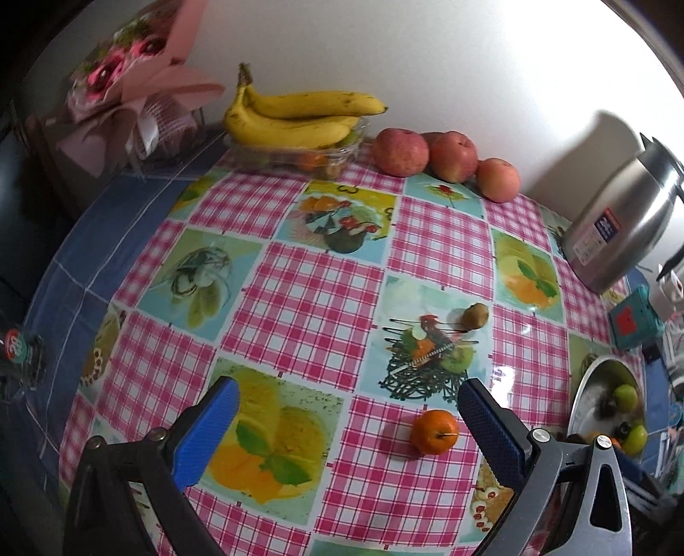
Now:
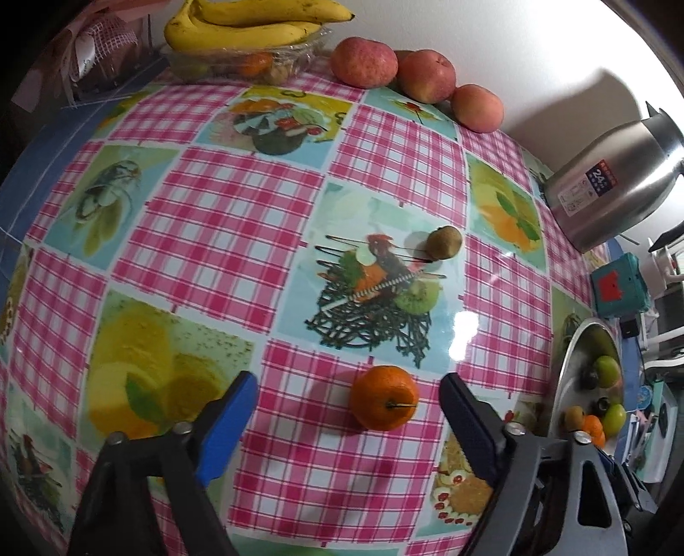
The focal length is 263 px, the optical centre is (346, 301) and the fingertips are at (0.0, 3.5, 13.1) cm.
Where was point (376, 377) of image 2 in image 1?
[428, 417]
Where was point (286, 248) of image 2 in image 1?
[362, 330]
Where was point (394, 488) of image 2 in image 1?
[442, 501]
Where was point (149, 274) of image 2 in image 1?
[255, 348]
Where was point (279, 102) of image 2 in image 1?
[338, 199]
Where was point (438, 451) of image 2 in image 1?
[475, 472]
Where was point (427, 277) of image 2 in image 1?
[464, 344]
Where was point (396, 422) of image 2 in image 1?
[443, 449]
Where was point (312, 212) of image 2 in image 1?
[378, 301]
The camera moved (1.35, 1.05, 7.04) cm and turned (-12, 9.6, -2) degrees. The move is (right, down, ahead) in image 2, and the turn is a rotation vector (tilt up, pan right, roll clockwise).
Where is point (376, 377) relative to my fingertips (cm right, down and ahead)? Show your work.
In image 1: (428, 417)
Lens distortion: too large to triangulate
Depth ≈ 13.2 cm
Right of the camera ≈ 1.5 cm
Down from the camera ≈ 4.0 cm
Offset = (right, down, depth) - fingertips = (1.5, 4.0, 13.2) - (0.0, 3.5, 13.1) = (1.5, 0.5, 0.1) cm
Between the fingers? yes
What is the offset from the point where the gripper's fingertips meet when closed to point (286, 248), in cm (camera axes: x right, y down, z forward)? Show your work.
In image 1: (362, 330)
Lens distortion: small
Corrected for the turn = (362, 330) rotated by (12, -9.6, 2) degrees = (318, 274)
Shift in x = 318 - 286 = 32 px
Pixels from centre = 318 - 346 = -28 px
Depth = (focal length · move right - pixels from centre · move ahead) / shift = (263 · 1.35 - (-28) · 7.04) / 32 = (355.05 - (-197.12)) / 32 = 552.17 / 32 = 17.3 cm
Right of the camera ≈ -4.1 cm
Down from the camera ≈ -3.6 cm
Offset = (right, down, depth) - fingertips = (-4.1, -3.6, 17.3) - (0.0, 3.5, 13.1) = (-4.1, -7.1, 4.2) cm
Between the fingers? no
